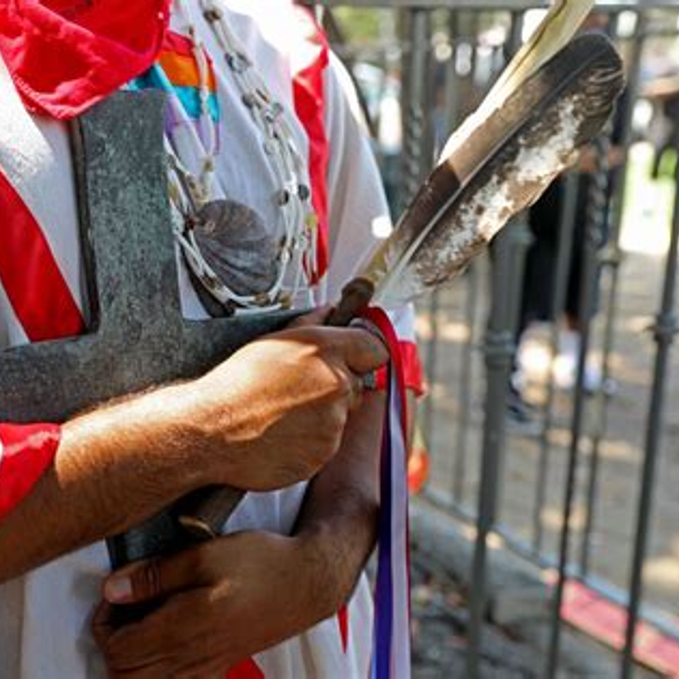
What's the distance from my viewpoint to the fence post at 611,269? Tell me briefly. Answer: The fence post at 611,269 appears at a camera distance of 2.84 m.
